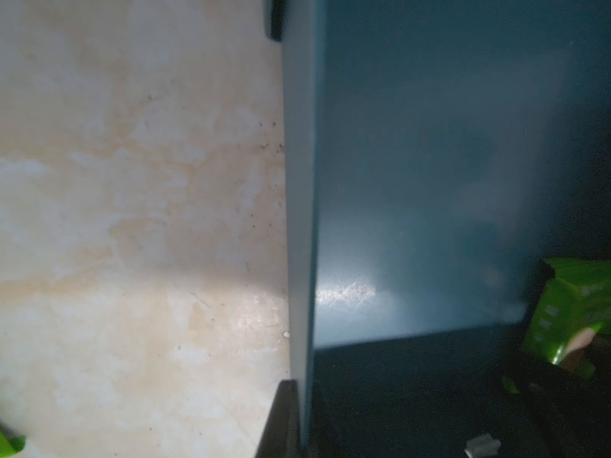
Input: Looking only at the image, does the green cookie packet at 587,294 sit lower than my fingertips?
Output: no
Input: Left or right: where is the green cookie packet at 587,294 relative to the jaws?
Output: right
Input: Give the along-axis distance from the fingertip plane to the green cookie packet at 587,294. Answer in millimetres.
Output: 29 millimetres
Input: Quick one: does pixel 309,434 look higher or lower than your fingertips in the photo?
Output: lower
